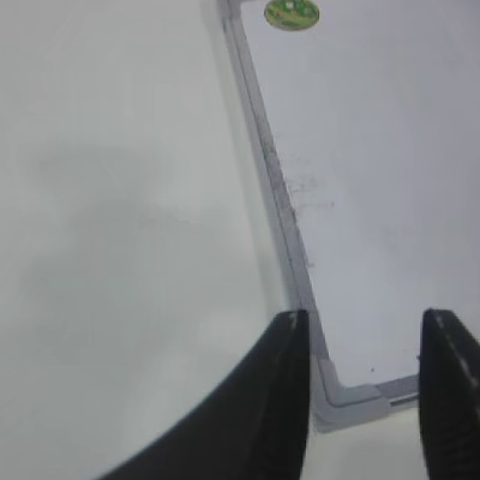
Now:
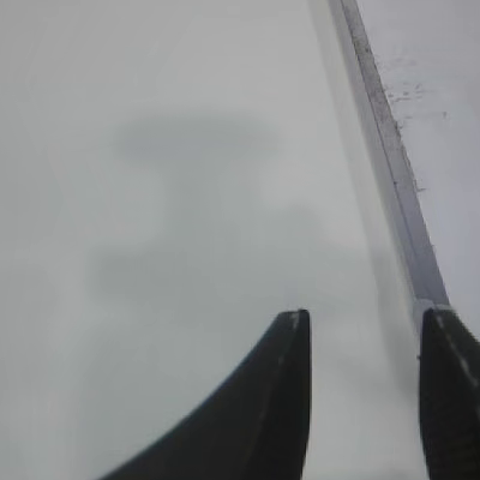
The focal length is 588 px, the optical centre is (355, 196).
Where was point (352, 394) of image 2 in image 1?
hidden
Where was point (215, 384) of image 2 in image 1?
[135, 429]
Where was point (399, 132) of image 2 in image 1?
[295, 218]
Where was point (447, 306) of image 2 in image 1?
[326, 360]
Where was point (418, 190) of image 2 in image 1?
[308, 265]
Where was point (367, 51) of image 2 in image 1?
[273, 149]
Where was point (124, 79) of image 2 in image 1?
[60, 166]
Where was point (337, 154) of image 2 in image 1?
[245, 235]
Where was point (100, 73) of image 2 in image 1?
[39, 160]
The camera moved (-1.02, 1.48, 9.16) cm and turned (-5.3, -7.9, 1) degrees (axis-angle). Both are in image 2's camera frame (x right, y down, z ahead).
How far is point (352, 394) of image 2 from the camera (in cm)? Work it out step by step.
Match in image 1: hidden, so can't triangulate
Estimated depth: about 29.0 cm
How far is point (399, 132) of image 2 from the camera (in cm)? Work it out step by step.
Match in image 1: (295, 218)
Lens distortion: small
With the camera's turn undone = (295, 218) rotated by (5.3, 7.9, -1) degrees = (376, 164)
Disparity in y = 164 - 132 = 32 px
Pixels from centre = 164 - 196 = -32 px
Depth = (focal length * move down - pixels from centre * move ahead) / disparity = (588 * 1.48 - (-32) * 9.16) / 32 = (870.24 - (-293.12)) / 32 = 1163.36 / 32 = 36.4 cm
